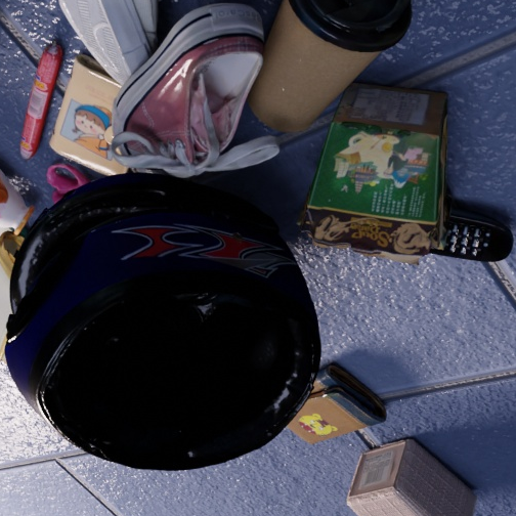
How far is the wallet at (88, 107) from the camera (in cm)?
87.0
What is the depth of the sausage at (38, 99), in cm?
88.5
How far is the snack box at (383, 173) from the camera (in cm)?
74.0
